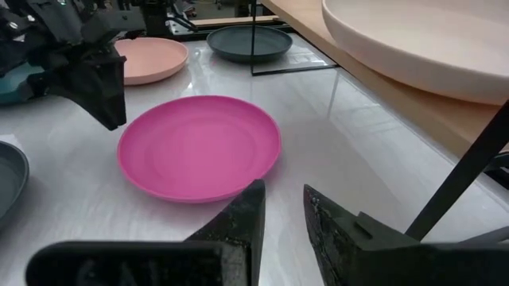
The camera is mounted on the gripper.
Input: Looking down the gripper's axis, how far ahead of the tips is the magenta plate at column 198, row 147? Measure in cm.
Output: That'd be 22.0cm.
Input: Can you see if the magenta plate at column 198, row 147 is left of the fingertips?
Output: Yep.
